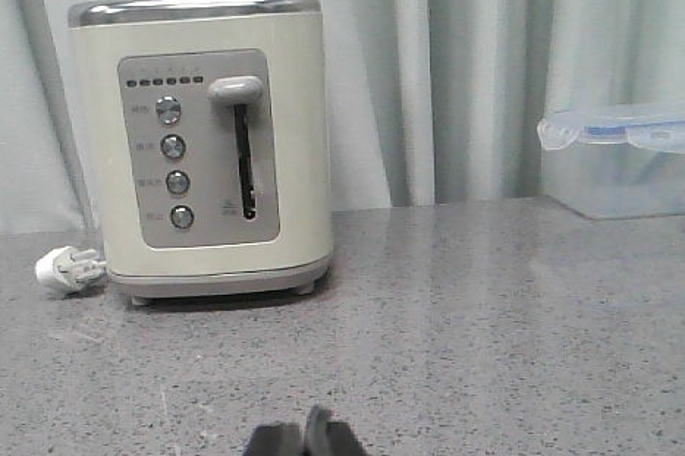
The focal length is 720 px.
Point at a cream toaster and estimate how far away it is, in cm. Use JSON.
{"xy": [206, 148], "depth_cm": 41.0}
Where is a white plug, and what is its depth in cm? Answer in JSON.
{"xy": [65, 269], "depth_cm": 48.4}
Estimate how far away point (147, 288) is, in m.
0.444
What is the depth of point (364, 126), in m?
0.663
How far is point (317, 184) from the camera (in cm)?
43.7
